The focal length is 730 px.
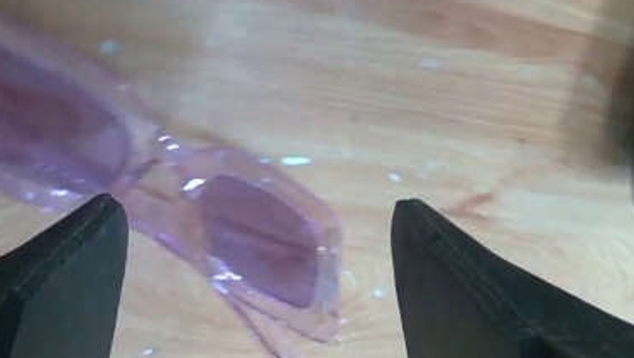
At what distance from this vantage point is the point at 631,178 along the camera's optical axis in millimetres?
303

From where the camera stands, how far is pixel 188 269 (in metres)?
0.227

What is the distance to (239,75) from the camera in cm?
21.5

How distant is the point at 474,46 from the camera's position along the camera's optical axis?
24.6 centimetres

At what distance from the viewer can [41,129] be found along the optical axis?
0.595 feet

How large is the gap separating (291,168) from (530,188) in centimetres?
10.0

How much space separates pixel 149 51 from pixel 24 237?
65 mm

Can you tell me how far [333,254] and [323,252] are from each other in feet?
0.037

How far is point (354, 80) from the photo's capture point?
0.760ft

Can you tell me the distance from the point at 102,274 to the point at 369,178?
0.435 ft

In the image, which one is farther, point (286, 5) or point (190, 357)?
point (190, 357)

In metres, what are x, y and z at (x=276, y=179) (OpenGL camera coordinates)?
(-0.014, 0.000, -0.234)

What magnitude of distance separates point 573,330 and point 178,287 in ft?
0.547

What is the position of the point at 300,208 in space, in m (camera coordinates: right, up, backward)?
(-0.006, -0.009, -0.240)

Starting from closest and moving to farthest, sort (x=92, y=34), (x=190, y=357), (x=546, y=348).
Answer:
(x=546, y=348)
(x=92, y=34)
(x=190, y=357)

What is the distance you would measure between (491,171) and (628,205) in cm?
7.5

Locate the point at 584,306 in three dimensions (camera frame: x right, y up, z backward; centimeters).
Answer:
(3.4, -1.6, -9.7)

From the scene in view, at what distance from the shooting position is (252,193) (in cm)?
22.5

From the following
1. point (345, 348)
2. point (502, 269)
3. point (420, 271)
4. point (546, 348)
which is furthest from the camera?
point (345, 348)

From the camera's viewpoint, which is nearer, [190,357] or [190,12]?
[190,12]

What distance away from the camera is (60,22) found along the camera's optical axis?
187 millimetres

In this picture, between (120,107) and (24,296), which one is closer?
(24,296)

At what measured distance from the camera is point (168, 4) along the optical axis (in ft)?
0.647
